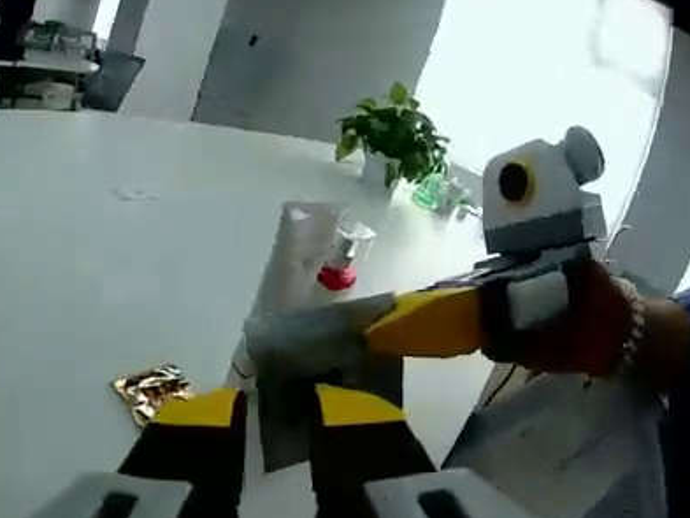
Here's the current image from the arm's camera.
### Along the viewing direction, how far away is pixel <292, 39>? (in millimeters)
3004 mm or so.

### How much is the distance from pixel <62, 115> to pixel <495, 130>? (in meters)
Looks like 2.504 m.

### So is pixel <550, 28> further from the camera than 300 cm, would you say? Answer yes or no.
No.

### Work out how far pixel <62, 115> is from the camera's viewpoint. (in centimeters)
Close to 75.2 cm.

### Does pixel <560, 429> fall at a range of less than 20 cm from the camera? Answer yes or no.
No.

